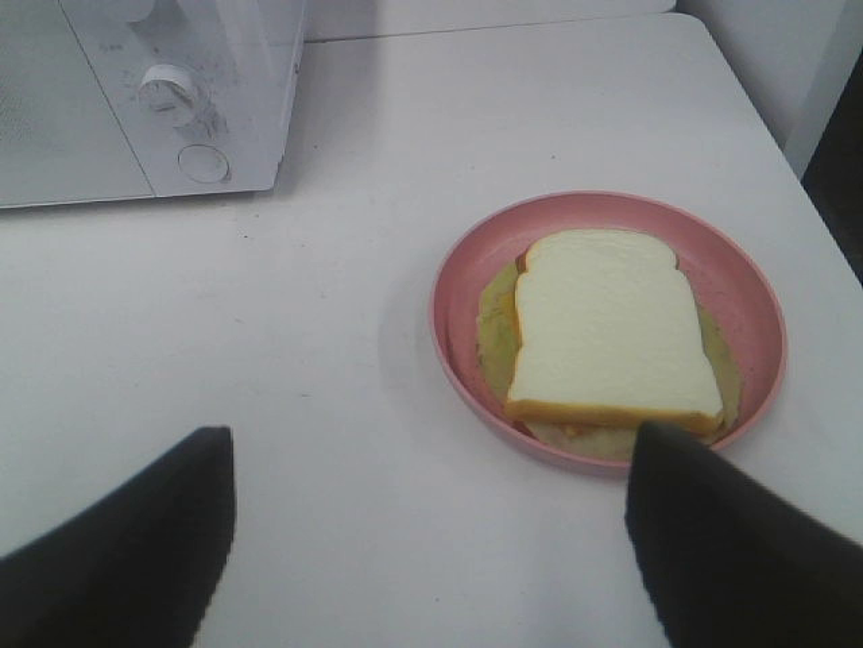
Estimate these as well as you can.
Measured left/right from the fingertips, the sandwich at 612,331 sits 11 centimeters to the right.
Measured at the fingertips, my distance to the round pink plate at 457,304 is 32 centimeters.
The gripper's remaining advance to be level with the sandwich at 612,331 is 24 centimeters.
